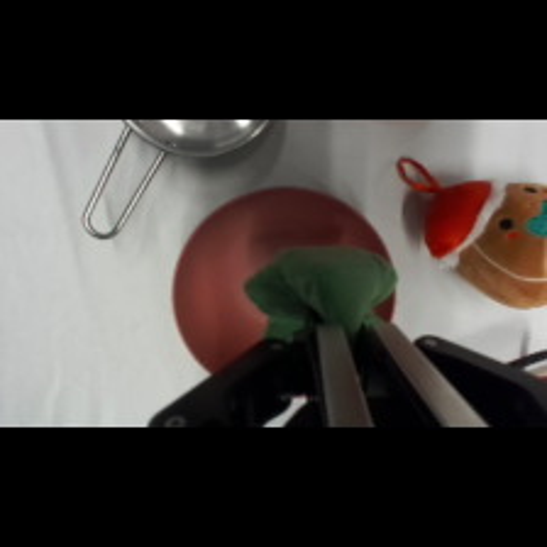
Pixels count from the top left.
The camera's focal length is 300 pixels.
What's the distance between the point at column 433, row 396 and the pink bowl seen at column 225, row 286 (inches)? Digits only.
8.4

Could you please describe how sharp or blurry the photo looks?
Slightly blurry and soft.

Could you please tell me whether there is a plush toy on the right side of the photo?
Yes, there is.

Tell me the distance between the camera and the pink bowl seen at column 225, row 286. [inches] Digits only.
10.7

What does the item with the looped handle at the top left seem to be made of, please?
It seems to be made of shiny metal, perhaps stainless steel.

